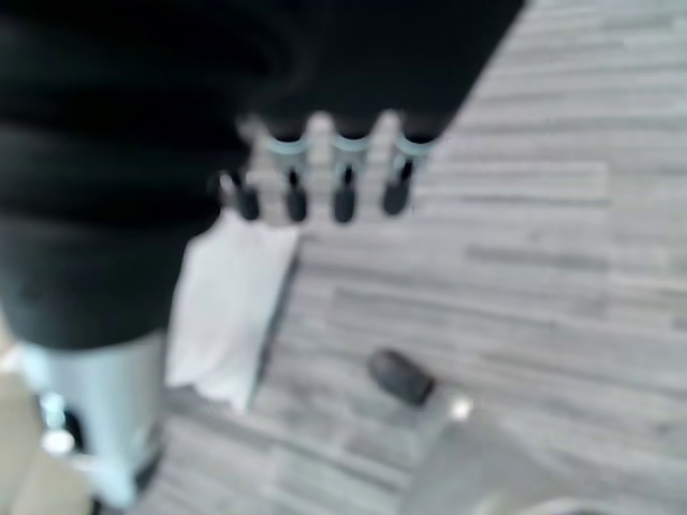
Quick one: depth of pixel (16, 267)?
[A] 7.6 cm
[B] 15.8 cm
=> [A] 7.6 cm
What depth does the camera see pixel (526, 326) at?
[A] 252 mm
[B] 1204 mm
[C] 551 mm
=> [C] 551 mm
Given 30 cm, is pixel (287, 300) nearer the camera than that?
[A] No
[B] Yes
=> [A] No
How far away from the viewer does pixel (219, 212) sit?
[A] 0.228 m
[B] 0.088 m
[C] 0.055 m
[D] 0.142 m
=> [B] 0.088 m
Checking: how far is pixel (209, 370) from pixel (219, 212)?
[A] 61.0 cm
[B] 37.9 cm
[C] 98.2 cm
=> [A] 61.0 cm
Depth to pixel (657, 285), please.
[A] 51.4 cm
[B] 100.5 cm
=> [A] 51.4 cm
